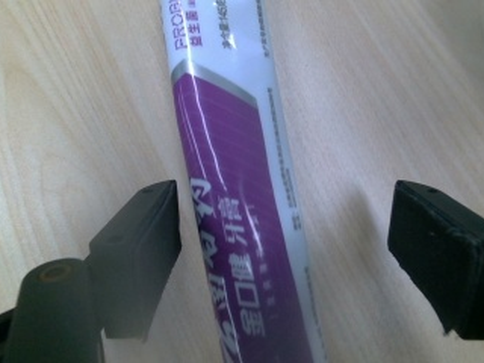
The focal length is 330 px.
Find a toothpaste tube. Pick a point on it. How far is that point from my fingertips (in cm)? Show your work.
Where the fingertips would meet: pixel (281, 200), depth ≈ 11.2 cm
Toothpaste tube: pixel (217, 35), depth ≈ 9.8 cm
Forward = object depth - fingertip depth = 9.8 - 11.2 = -1.4 cm
Right of the fingertips ≈ -2.0 cm
Down from the fingertips ≈ -5.0 cm
Total distance = √(forward² + right² + down²) = √((-1.4)² + (-2.0)² + (-5.0)²) = 5.6 cm
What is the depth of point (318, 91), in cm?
12.6
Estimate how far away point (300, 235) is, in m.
0.103
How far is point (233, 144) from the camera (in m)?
0.096
